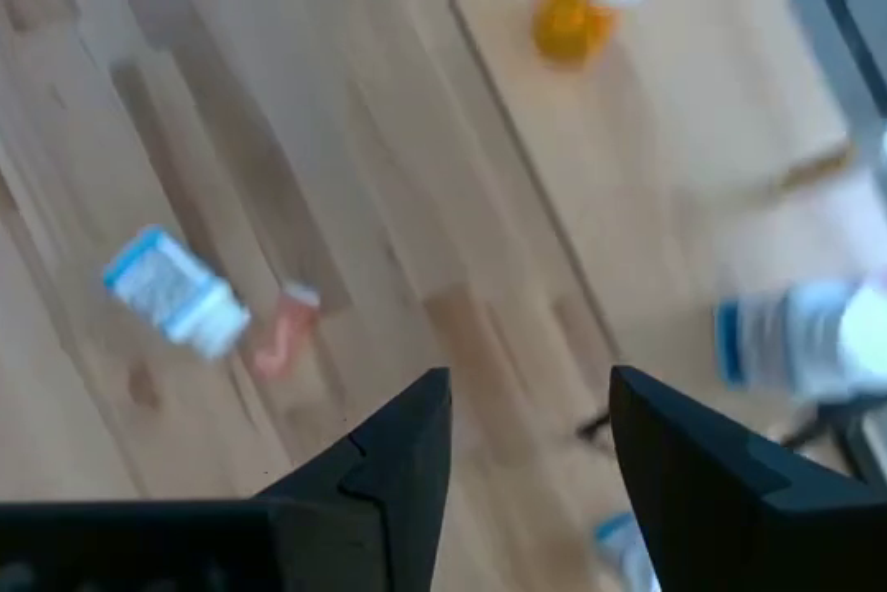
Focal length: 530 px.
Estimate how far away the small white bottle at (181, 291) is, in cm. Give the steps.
Physical size ≈ 4.8 cm
Endpoints: (154, 324), (204, 265)
Size in the image = √((204 - 154)² + (324 - 265)²) = 77 px
Distance = focal length × physical size / size in the image = 530 × 4.8 / 77 = 33.0 cm
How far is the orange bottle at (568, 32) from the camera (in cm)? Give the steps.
Physical size ≈ 4.1 cm
Endpoints: (533, 32), (611, 32)
Size in the image = 611 - 533 = 78 px
Distance = focal length × physical size / size in the image = 530 × 4.1 / 78 = 27.9 cm
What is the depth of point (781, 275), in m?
0.30
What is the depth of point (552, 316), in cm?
42.9
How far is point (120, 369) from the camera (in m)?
0.36
